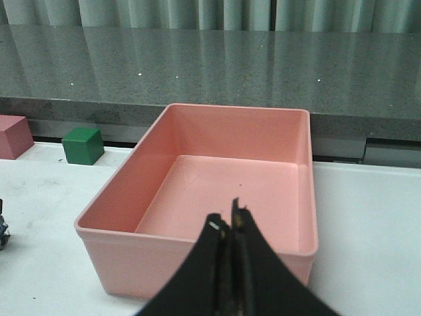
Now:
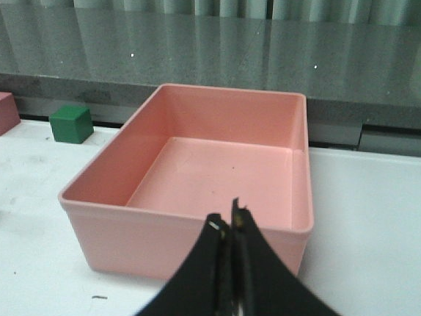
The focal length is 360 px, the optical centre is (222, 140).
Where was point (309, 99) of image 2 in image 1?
[313, 114]
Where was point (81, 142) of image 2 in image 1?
[93, 163]
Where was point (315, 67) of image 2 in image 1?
[319, 80]
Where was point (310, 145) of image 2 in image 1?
[315, 160]
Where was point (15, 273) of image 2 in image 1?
[34, 298]
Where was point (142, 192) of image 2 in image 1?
[153, 213]
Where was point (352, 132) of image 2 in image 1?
[356, 146]
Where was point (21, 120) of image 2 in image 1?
[35, 143]
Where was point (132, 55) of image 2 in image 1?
[139, 74]
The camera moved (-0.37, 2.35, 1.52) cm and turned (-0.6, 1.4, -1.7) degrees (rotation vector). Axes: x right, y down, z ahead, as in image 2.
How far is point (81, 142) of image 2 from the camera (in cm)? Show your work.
Same point in image 1: (93, 163)
Lens distortion: small
Corrected for the turn = (93, 163) rotated by (0.6, -1.4, 1.7) degrees = (82, 155)
Shift in y = 155 - 142 = 13 px
Pixels from centre = 155 - 140 = 15 px
Depth = (focal length * move down - pixels from centre * move ahead) / shift = (360 * 2.35 - 15 * 1.52) / 13 = (846 - 22.8) / 13 = 823.2 / 13 = 63.3 cm
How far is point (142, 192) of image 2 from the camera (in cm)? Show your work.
Same point in image 1: (153, 213)
Lens distortion: small
Corrected for the turn = (153, 213) rotated by (0.6, -1.4, 1.7) degrees = (142, 207)
Shift in y = 207 - 192 = 15 px
Pixels from centre = 207 - 140 = 67 px
Depth = (focal length * move down - pixels from centre * move ahead) / shift = (360 * 2.35 - 67 * 1.52) / 15 = (846 - 101.84) / 15 = 744.16 / 15 = 49.6 cm
